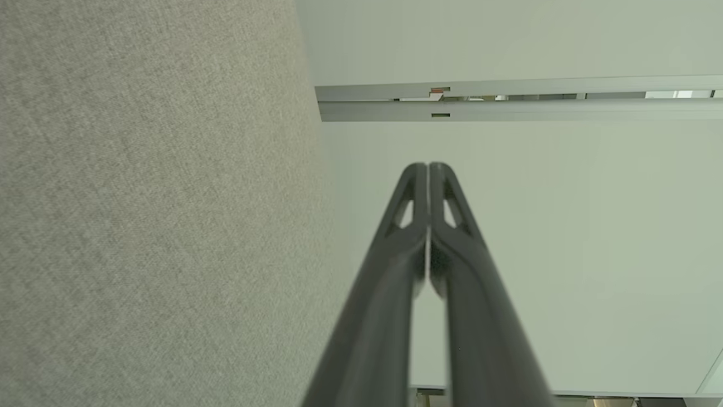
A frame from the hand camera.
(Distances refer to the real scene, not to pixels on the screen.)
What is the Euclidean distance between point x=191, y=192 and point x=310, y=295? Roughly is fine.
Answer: 201mm
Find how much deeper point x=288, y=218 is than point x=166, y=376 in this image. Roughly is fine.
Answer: 127mm
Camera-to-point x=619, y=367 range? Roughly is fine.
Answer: 1128mm
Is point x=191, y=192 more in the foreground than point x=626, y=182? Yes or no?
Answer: Yes
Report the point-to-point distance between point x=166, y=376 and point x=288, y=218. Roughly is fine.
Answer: 154mm
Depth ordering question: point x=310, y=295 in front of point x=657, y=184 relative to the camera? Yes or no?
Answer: Yes
